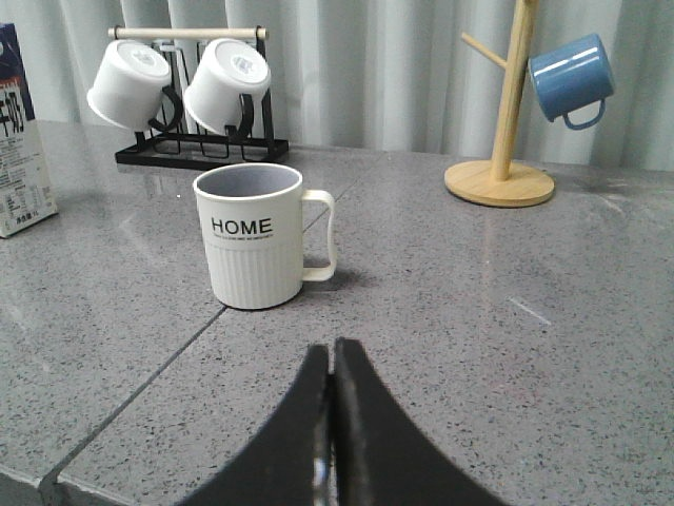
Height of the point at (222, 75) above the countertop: 13.6cm.
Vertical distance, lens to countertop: 22.8cm.
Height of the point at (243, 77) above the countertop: 13.1cm.
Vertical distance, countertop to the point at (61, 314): 0.0cm.
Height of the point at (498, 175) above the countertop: 2.0cm.
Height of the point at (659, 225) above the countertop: 0.0cm.
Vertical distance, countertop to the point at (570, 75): 13.9cm.
